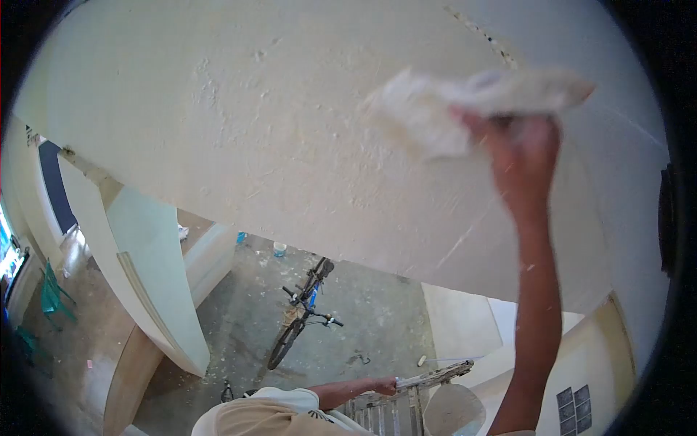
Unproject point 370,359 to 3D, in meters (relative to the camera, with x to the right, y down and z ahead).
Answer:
(0.444, 1.789, 2.453)

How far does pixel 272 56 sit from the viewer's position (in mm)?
184

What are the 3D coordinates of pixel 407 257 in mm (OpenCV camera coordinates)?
(120, 62, 359)

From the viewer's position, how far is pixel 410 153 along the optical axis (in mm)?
245

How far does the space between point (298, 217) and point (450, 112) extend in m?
0.236

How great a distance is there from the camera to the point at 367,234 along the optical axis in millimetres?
329

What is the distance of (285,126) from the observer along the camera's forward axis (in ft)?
0.770

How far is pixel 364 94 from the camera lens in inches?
8.28

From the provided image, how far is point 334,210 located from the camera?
0.304 metres

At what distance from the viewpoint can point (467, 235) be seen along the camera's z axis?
0.328 meters

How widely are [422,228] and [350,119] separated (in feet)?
0.634

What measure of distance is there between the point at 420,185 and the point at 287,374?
2.368m

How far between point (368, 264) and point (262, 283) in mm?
2580

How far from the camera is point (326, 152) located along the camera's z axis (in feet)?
0.834

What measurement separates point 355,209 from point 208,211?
22.3 cm

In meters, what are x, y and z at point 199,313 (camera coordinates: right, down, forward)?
(-1.543, 1.059, 2.021)

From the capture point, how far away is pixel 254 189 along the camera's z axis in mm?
283

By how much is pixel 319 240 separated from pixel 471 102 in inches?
10.83
